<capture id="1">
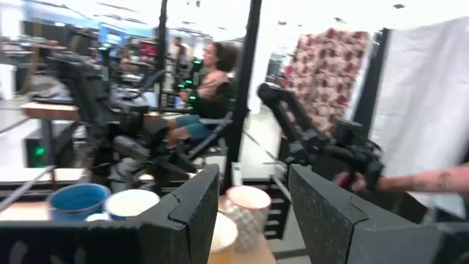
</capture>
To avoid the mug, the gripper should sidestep right.
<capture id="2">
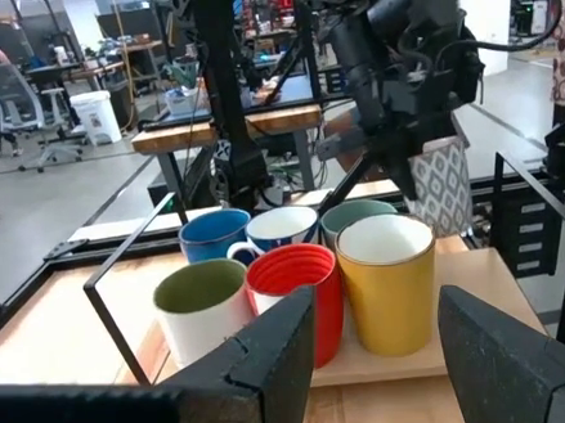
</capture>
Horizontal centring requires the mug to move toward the left.
